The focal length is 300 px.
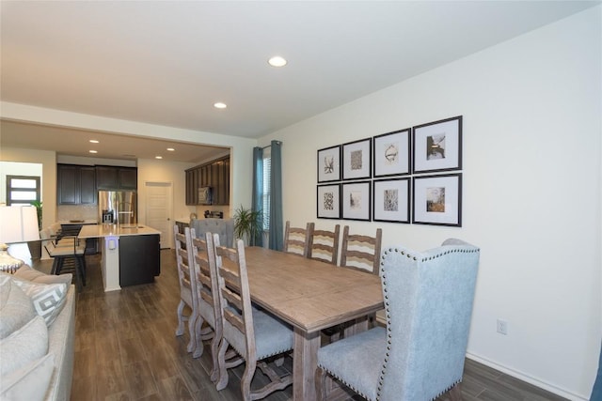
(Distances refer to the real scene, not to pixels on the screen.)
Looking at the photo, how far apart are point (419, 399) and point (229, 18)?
2.32 metres

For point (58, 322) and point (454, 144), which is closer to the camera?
point (58, 322)

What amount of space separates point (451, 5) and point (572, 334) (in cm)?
220

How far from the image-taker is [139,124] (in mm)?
4324

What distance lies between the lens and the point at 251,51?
91.6 inches

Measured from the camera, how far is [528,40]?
2104 mm

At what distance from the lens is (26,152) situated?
20.7ft

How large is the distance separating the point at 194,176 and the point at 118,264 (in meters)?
3.66

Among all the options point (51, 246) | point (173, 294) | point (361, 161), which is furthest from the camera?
point (51, 246)

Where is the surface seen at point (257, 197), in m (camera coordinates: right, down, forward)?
(-0.74, -0.05, 5.02)

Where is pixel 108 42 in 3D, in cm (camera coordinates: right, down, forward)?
(-142, -117, 220)

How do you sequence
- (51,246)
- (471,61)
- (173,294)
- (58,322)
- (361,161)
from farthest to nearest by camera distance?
(51,246)
(173,294)
(361,161)
(471,61)
(58,322)

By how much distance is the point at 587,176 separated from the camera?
72.7 inches

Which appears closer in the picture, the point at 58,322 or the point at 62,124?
the point at 58,322

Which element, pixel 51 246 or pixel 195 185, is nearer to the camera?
pixel 51 246

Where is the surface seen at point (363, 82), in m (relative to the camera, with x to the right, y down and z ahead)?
(0.61, -1.16, 2.93)

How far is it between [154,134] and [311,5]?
3.50 m

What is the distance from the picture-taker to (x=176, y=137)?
4668 millimetres

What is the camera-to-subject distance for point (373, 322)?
2402mm

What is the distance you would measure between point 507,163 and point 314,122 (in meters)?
2.41

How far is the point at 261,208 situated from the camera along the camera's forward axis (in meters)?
5.00

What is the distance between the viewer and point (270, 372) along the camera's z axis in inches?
80.6

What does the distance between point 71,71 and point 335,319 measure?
3.09m
